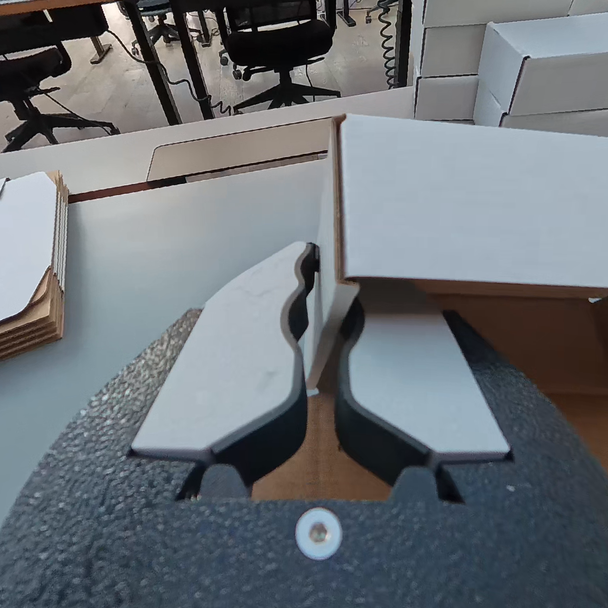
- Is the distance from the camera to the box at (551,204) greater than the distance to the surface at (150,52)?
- No
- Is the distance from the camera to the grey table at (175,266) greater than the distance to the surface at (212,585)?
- Yes
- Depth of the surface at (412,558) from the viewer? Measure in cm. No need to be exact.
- 5 centimeters
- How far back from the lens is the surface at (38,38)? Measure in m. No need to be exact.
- 1.38 meters
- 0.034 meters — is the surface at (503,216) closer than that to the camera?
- No
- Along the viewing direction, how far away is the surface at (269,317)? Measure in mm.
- 92 millimeters
